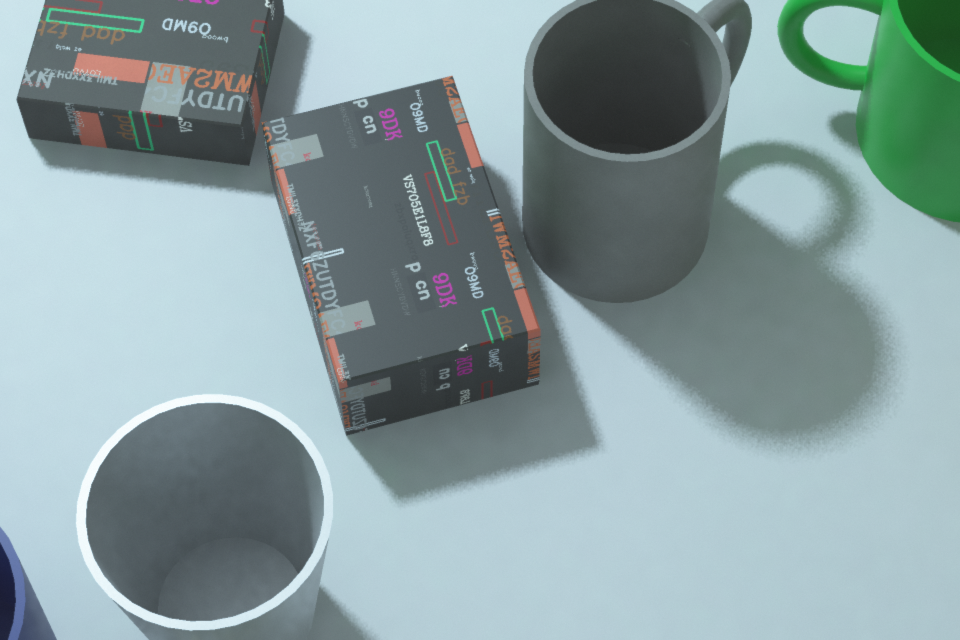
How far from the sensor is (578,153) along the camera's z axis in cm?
81.9

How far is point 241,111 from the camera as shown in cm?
91.2

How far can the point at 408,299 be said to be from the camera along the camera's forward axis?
0.85 metres

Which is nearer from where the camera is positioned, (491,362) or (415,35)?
(491,362)

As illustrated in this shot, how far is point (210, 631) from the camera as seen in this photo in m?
0.75

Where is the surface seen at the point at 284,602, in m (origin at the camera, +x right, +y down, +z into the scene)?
(-0.062, 0.090, 0.756)

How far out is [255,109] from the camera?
931 mm

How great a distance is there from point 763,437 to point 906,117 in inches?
5.14

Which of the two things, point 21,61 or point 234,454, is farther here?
point 21,61

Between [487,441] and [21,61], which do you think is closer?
[487,441]

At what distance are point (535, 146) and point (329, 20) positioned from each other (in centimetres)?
16.1

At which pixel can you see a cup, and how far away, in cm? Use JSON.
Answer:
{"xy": [209, 521], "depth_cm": 84.4}

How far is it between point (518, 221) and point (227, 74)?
0.415 feet

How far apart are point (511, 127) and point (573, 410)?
127 millimetres

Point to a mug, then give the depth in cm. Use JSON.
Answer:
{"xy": [626, 106], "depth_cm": 91.0}

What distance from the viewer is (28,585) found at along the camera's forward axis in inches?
30.12

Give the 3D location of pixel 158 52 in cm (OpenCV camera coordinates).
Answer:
(-12.5, -10.4, 92.5)

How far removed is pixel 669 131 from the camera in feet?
2.99

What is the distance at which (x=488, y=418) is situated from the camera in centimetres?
88.1
